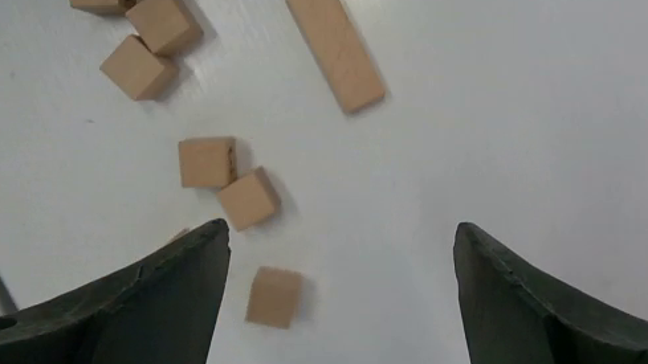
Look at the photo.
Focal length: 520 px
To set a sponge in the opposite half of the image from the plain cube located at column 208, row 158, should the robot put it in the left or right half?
right
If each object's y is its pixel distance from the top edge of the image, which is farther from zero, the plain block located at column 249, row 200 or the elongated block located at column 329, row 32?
the plain block
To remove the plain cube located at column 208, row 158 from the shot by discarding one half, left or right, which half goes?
left
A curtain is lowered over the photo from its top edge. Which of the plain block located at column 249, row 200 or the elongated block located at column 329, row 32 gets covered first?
the elongated block
